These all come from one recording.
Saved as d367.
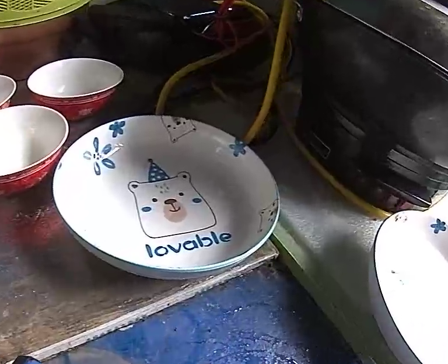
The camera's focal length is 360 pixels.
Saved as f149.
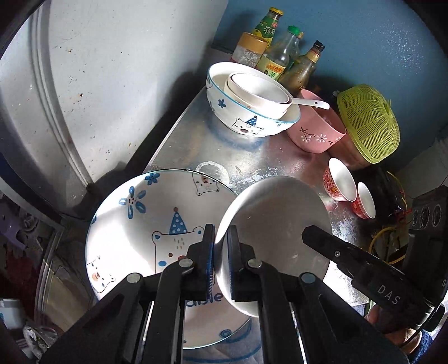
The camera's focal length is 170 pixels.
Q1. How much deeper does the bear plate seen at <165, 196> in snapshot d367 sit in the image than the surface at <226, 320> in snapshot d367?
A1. By about 5.9 cm.

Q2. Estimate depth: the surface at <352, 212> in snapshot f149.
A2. The surface at <352, 212> in snapshot f149 sits about 37.0 cm away.

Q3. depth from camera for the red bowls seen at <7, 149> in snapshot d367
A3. Somewhere near 30.7 cm.

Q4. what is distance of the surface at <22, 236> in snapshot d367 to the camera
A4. That's 25.8 cm.

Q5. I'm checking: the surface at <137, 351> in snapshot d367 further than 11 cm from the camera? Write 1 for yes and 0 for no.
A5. 1

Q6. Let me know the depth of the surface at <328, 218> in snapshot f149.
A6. Roughly 13.3 cm.

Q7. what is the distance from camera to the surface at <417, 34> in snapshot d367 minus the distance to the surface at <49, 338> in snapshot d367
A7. Roughly 4.8 cm farther from the camera.

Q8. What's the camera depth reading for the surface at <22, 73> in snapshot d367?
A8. Somewhere near 44.1 cm.

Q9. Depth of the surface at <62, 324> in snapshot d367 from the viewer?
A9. I'd say 21.3 cm.

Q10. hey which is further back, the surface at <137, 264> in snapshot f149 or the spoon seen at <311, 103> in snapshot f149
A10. It's the spoon seen at <311, 103> in snapshot f149.

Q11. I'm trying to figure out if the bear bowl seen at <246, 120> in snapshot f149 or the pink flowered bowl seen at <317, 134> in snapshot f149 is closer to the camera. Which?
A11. Pretty sure it's the bear bowl.

